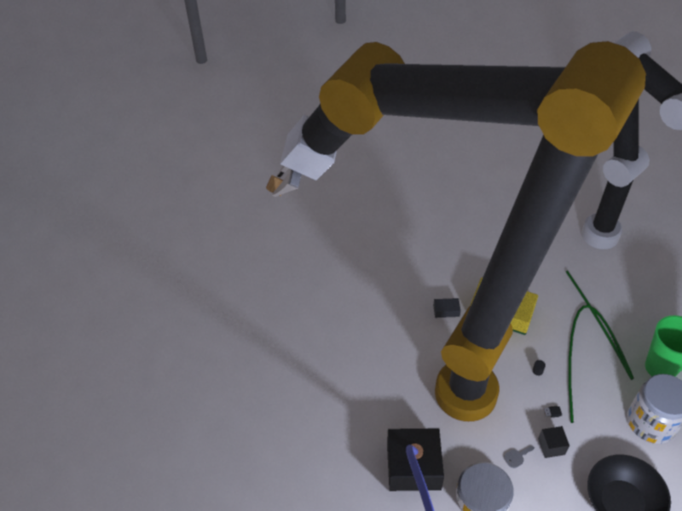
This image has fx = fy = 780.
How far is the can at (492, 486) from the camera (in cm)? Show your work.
Real size ≈ 8.4 cm
Opposite edges: (457, 486), (512, 486)
Apparent size = 512 - 457 = 55 px
Depth = focal length * real size / apparent size = 780 * 8.4 / 55 = 119.1 cm
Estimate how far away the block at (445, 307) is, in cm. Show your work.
Real size ≈ 4.7 cm
Opposite edges: (434, 308), (459, 307)
Apparent size = sqrt((459 - 434)^2 + (308 - 307)^2) = 25 px
Depth = focal length * real size / apparent size = 780 * 4.7 / 25 = 146.6 cm
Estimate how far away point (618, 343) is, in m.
1.377
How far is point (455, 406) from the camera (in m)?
1.271
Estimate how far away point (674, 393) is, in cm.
121.1
